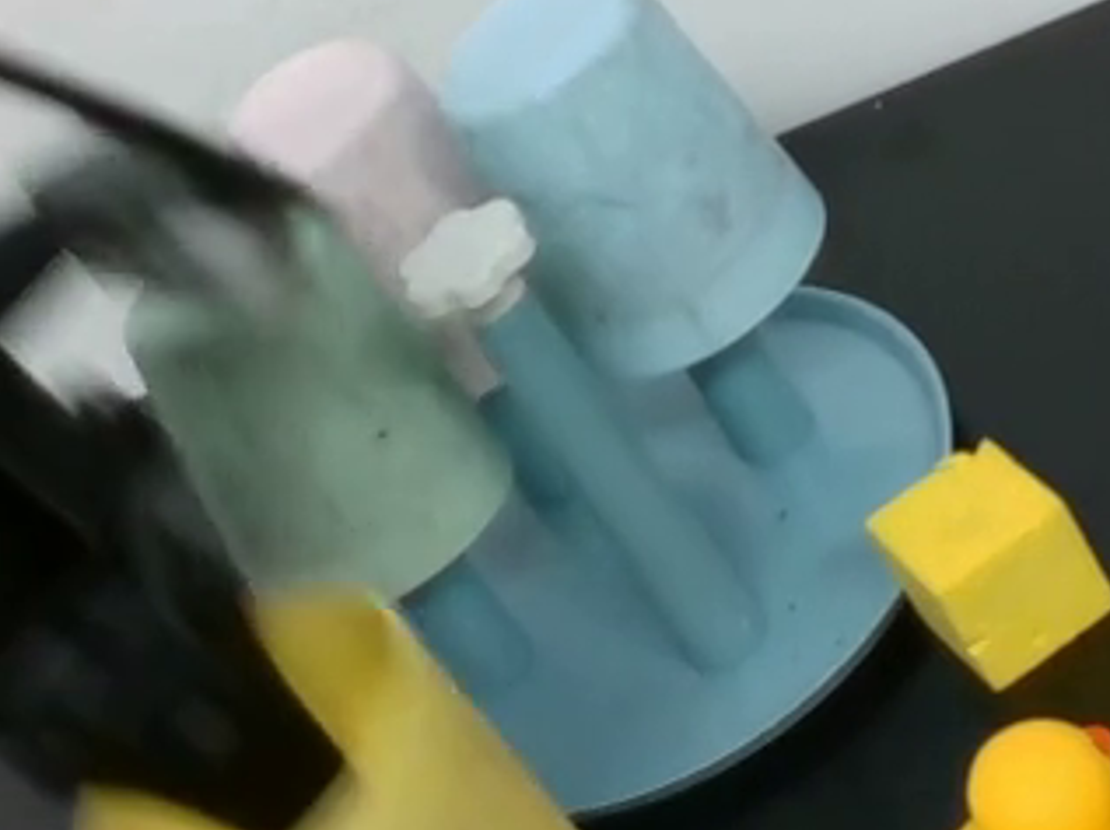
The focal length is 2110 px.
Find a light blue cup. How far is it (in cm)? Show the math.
Location: (677, 229)
Endpoints: (488, 14), (749, 330)
Size in the image = sqrt((749 - 488)**2 + (330 - 14)**2) = 410 px
True size ~ 8.6 cm
Depth = focal length * true size / size in the image = 2110 * 8.6 / 410 = 44.3 cm
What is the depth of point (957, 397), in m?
0.46
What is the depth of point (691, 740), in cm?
42.6
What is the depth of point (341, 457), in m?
0.40
